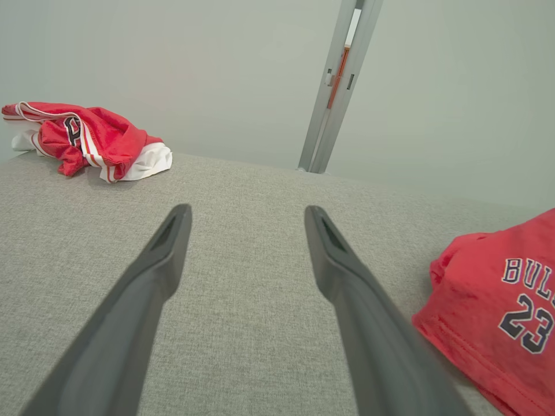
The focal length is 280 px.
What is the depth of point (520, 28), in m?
0.583
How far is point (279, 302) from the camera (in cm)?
23.2
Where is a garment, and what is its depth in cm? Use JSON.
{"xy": [84, 136], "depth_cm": 34.1}
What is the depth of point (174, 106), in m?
0.720
